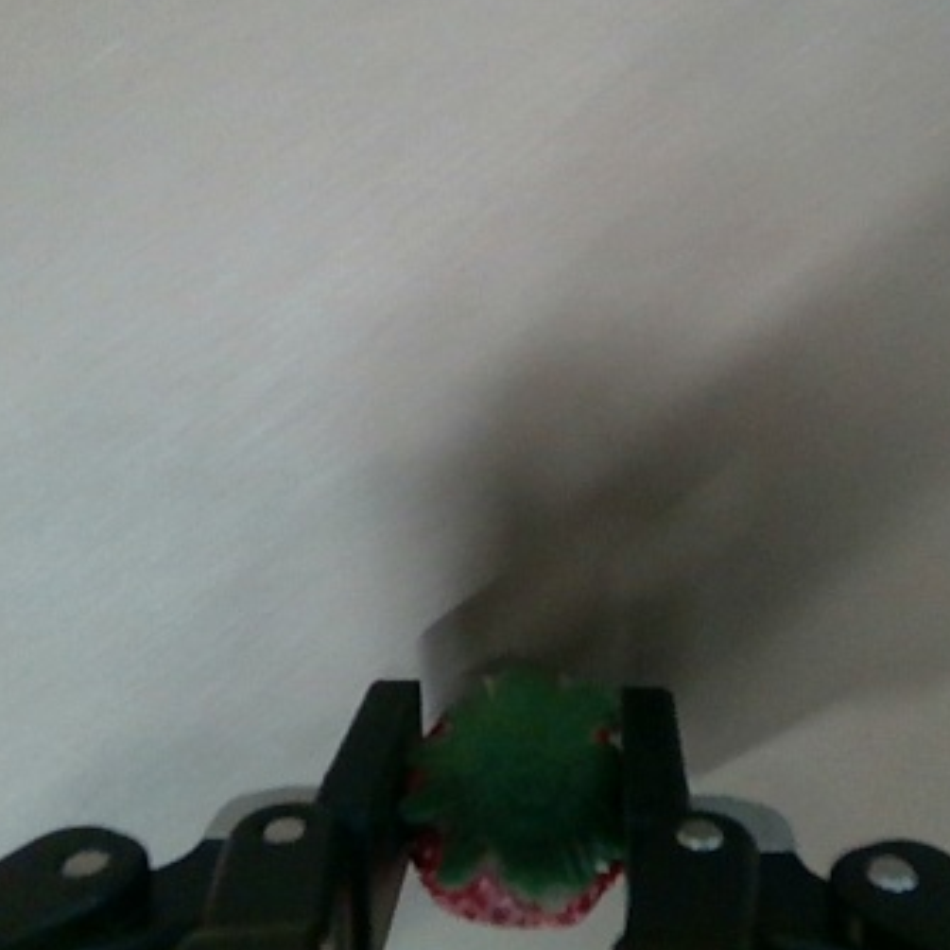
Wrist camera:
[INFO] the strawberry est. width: 0.026 metres
